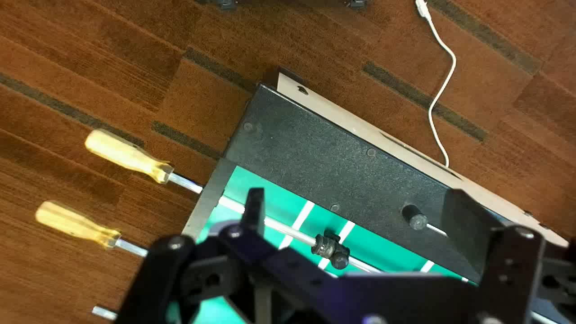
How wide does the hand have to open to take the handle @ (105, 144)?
3.6 cm.
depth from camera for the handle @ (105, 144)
47.4 cm.
